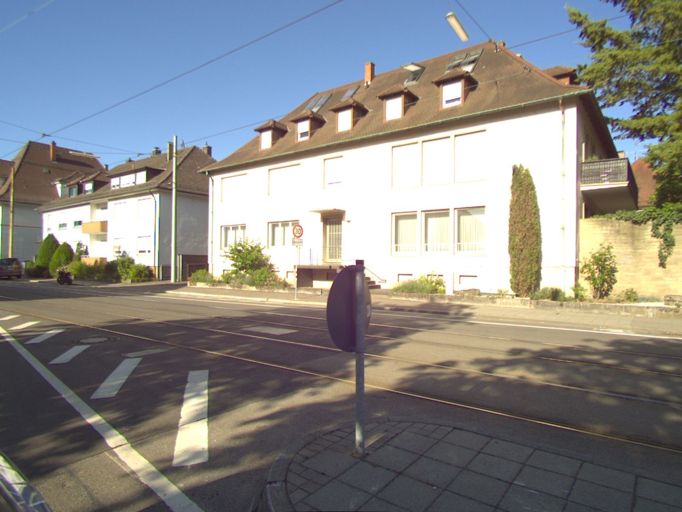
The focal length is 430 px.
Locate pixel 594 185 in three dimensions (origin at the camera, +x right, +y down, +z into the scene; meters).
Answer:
(9.67, -2.60, 16.24)

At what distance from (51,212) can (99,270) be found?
15282mm

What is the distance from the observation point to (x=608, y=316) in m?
12.5

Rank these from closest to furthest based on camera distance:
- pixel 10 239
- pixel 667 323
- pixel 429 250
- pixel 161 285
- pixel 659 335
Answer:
pixel 659 335
pixel 667 323
pixel 429 250
pixel 161 285
pixel 10 239

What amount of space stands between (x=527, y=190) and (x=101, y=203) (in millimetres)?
38261

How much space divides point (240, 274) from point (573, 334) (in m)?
19.5

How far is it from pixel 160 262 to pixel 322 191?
55.2 feet

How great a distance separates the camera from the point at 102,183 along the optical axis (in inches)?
1657

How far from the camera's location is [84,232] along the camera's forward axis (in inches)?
1574

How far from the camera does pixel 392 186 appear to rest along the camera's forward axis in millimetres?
20258

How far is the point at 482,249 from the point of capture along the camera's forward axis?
697 inches

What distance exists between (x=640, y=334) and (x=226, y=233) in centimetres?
2390

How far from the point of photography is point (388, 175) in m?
20.4

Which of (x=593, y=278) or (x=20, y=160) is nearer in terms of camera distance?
(x=593, y=278)

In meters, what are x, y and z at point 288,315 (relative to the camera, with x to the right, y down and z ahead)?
(-1.45, 1.60, 11.83)

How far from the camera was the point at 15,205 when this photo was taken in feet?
167

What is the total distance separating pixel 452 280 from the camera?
715 inches

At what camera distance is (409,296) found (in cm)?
1738

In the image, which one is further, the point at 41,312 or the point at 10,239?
the point at 10,239

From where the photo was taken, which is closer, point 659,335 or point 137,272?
point 659,335

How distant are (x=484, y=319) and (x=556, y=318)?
217 cm

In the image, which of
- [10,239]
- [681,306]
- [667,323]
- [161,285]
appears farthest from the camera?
[10,239]

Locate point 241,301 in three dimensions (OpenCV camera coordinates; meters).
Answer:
(-3.96, 1.76, 16.90)
